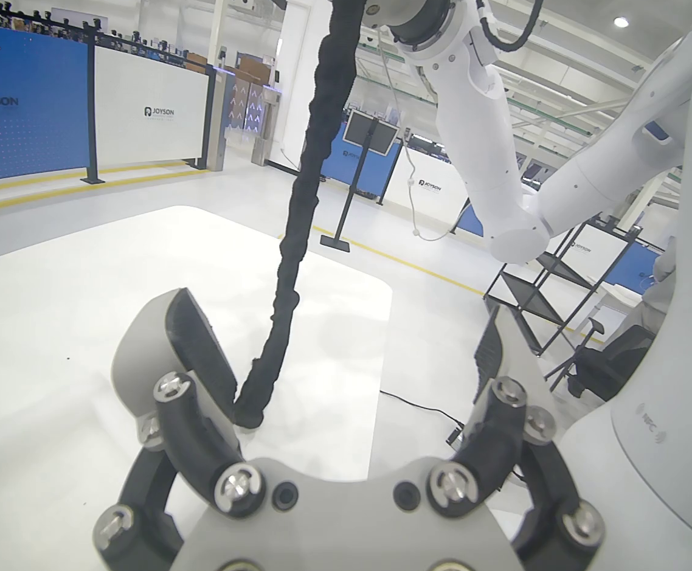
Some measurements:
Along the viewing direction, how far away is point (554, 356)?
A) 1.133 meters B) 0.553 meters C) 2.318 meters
C
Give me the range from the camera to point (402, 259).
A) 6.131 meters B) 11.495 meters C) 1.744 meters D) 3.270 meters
D
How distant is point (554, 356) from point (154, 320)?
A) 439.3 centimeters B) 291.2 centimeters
B
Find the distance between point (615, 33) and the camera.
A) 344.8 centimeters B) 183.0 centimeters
A
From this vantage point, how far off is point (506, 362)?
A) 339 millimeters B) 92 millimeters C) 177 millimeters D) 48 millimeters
B
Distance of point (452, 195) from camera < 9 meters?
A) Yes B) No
A
